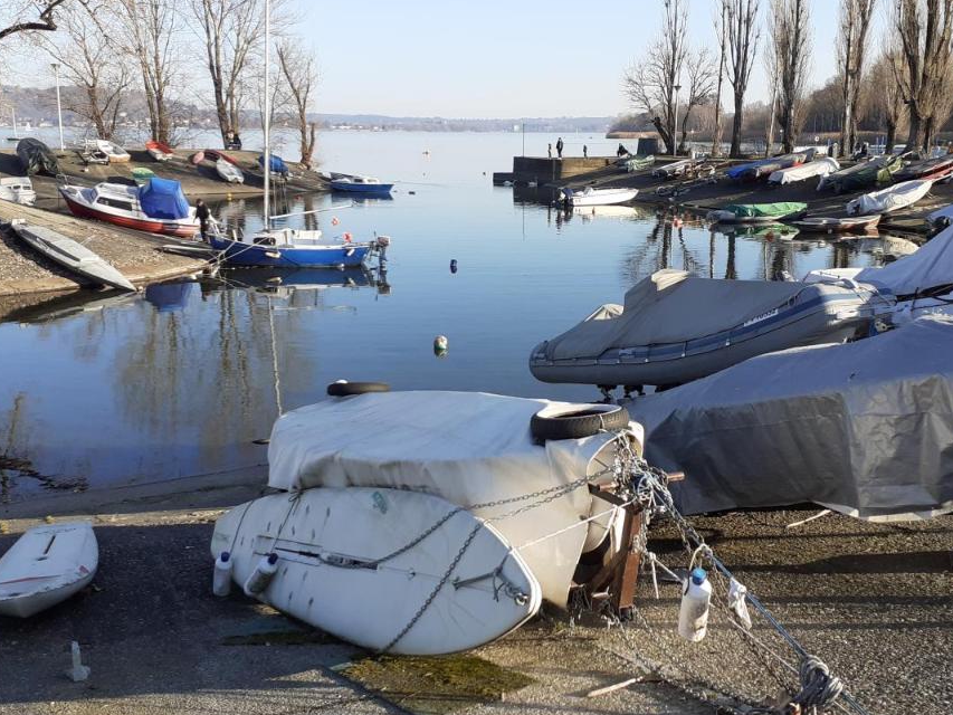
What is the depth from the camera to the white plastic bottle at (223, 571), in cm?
943.8
